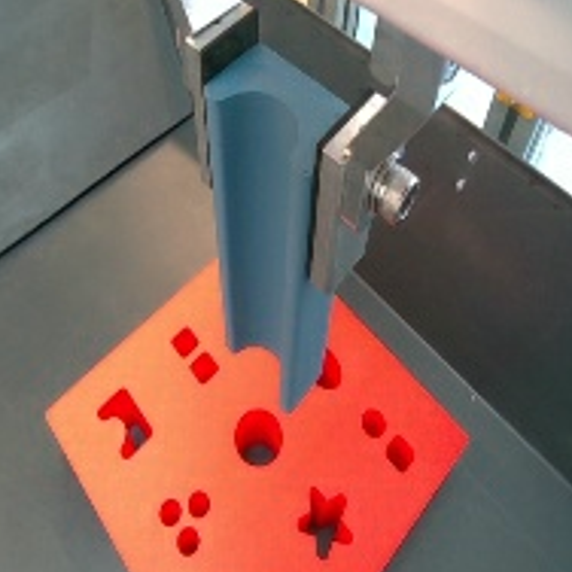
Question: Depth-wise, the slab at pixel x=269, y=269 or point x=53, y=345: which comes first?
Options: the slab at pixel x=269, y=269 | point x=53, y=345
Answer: the slab at pixel x=269, y=269

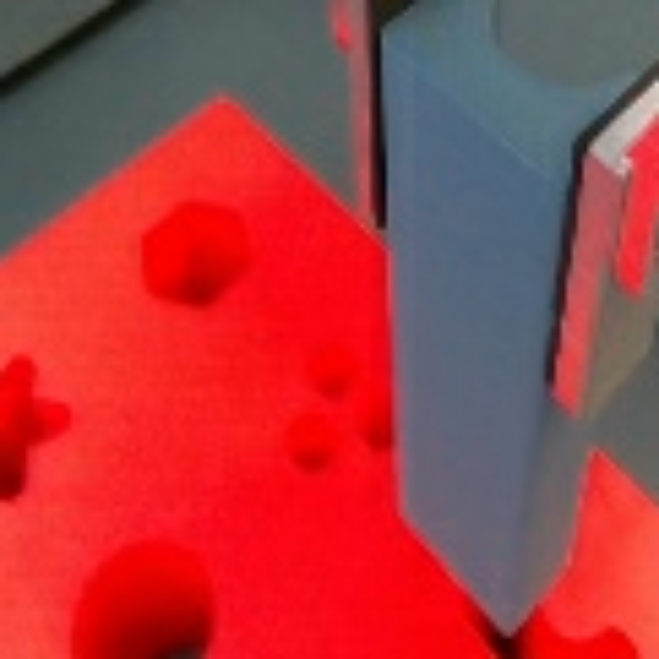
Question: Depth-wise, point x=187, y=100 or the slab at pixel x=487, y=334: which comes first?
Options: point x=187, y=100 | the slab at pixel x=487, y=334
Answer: the slab at pixel x=487, y=334

